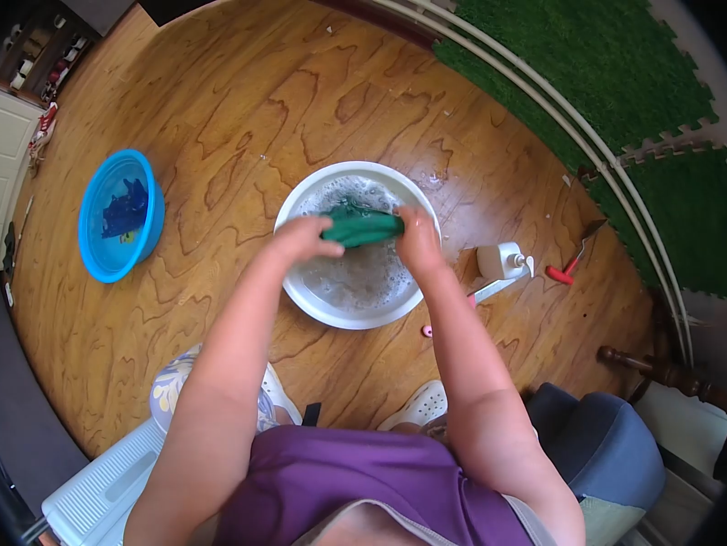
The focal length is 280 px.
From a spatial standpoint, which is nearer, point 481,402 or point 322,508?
point 322,508

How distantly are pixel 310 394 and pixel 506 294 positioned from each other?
58.7cm

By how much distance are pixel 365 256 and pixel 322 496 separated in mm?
473

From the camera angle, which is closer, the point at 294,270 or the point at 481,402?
the point at 481,402

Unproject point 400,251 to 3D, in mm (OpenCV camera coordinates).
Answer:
(57, -33, 424)

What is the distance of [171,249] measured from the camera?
650mm

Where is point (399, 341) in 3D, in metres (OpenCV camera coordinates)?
(0.090, 0.172, 0.682)

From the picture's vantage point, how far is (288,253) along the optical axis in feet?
1.192

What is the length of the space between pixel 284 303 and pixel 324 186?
0.953 ft

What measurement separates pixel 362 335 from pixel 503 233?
0.465 m

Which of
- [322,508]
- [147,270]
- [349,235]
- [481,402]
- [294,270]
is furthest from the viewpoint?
[147,270]

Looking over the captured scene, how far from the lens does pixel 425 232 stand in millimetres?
409

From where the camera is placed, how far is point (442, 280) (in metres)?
0.379

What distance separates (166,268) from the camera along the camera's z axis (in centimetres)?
65.2

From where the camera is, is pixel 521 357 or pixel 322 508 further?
pixel 521 357

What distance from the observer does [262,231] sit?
651 millimetres

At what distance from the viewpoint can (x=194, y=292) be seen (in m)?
0.649

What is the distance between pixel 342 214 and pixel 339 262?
0.331 feet

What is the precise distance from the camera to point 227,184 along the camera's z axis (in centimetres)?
64.7

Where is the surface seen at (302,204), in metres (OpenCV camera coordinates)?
(-0.131, -0.147, 0.579)

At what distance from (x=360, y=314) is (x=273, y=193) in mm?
369

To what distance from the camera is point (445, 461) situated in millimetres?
245

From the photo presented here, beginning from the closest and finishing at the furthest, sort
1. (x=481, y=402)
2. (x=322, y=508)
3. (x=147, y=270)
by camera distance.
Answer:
(x=322, y=508) → (x=481, y=402) → (x=147, y=270)
